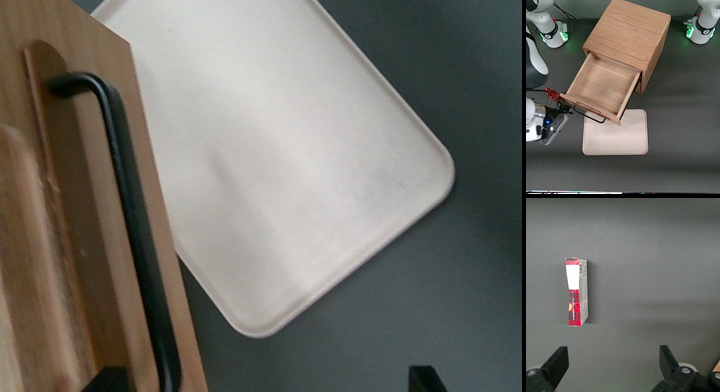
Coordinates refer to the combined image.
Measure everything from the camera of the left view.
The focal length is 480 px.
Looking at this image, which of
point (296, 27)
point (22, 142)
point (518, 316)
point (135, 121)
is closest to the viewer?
point (22, 142)

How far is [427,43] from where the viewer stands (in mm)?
439

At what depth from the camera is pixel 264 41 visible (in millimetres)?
483

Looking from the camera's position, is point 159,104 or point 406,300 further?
point 159,104

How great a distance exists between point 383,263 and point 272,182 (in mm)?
135

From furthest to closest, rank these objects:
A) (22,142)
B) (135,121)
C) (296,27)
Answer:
(296,27), (135,121), (22,142)

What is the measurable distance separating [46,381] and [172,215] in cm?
36.0

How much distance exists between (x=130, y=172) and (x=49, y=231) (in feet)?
0.13

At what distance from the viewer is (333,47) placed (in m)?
0.46

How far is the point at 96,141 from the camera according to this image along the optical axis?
204 mm

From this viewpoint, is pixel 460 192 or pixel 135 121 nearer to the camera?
pixel 135 121

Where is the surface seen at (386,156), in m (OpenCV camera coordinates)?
(0.120, -0.038, 0.448)

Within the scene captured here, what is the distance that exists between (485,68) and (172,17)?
31.8 centimetres

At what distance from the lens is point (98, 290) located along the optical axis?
0.18 m

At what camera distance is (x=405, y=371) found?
44.0 centimetres

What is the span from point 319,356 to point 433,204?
18.6 cm

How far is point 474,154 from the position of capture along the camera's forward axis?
0.43 metres

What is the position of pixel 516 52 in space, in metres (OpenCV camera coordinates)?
(0.231, -0.130, 0.417)

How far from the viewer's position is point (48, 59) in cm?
19.3

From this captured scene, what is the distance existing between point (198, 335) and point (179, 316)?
0.28 m

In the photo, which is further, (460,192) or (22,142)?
(460,192)

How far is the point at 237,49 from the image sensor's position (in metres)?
0.49

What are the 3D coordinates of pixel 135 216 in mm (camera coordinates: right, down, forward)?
(-49, 8, 192)
